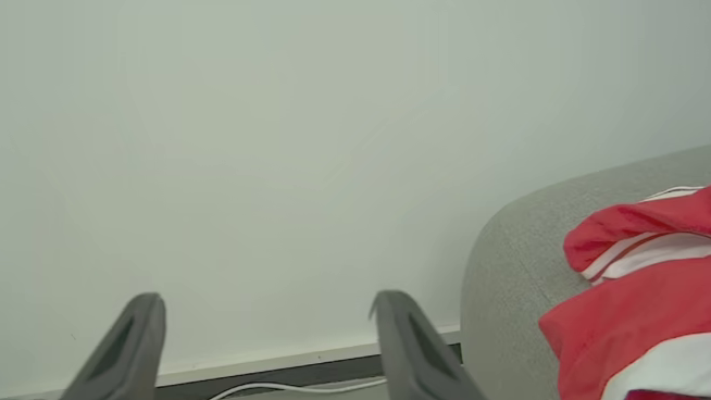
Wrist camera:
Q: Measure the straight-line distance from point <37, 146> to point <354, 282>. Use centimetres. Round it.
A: 43
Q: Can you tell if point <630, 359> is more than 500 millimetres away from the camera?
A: no
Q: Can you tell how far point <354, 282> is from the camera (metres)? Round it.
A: 0.70
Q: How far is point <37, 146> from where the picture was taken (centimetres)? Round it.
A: 59
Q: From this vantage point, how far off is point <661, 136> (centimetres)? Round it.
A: 64
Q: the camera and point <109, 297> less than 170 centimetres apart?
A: yes
